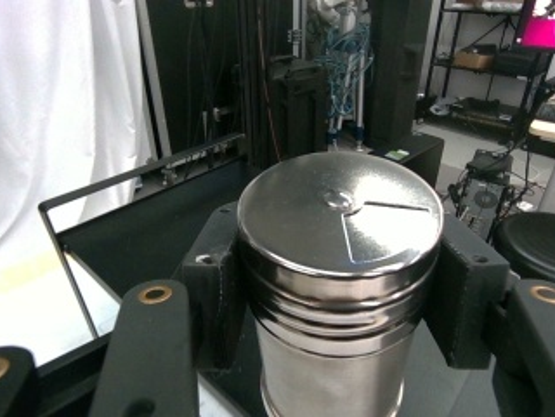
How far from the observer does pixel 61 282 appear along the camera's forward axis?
0.490 metres

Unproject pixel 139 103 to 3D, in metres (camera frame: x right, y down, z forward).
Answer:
(-0.635, -0.486, 1.764)

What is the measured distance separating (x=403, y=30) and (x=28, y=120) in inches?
74.02

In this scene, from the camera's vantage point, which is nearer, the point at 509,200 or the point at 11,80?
the point at 11,80

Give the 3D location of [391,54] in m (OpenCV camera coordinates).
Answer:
(0.663, -0.894, 2.158)

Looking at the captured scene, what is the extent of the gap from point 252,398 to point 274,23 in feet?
7.475

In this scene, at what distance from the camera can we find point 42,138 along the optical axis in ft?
5.018

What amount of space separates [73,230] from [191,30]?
1802 millimetres

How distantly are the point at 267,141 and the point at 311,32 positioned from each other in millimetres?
1330

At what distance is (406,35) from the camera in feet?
6.839

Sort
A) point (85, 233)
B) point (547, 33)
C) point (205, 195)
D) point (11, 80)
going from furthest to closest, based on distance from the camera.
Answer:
point (11, 80), point (547, 33), point (205, 195), point (85, 233)

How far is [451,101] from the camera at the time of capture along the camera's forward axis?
2.850 metres

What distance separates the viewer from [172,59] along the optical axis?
73.26 inches

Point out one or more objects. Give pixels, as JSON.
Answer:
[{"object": "shiny metal canister", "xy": [340, 278]}]

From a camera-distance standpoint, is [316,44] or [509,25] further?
[509,25]

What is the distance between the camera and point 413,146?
166.3 centimetres

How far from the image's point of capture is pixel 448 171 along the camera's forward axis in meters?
2.205

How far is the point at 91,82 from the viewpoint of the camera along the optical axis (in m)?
1.540
